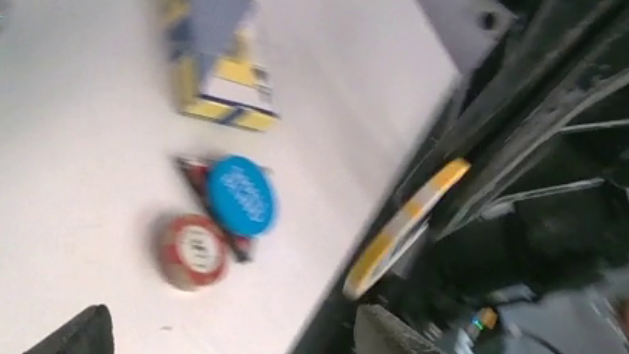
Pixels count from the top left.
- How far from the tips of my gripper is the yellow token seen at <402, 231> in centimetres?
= 4.4
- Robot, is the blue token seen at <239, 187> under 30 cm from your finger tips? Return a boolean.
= True
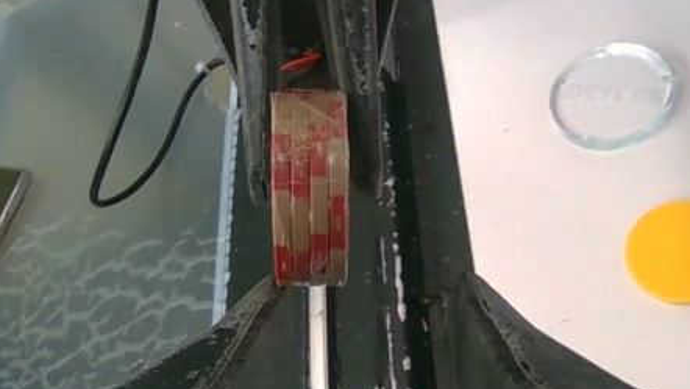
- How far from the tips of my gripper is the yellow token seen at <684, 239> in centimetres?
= 21.1
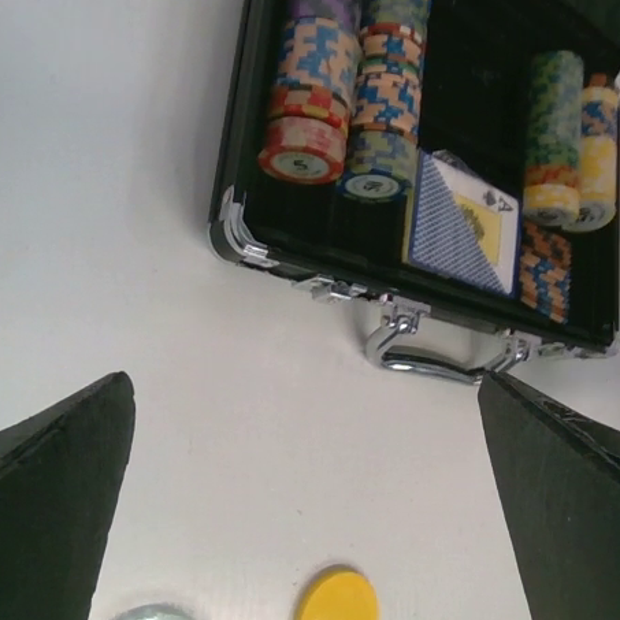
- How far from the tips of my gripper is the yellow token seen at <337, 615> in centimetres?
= 19.7
